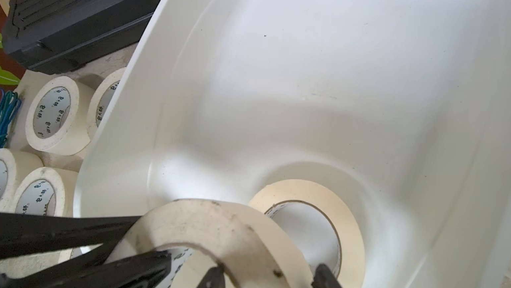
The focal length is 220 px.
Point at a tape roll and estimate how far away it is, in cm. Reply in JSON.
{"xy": [56, 118], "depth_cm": 38.4}
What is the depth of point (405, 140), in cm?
22.6
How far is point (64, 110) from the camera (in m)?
0.394
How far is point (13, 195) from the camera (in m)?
0.330
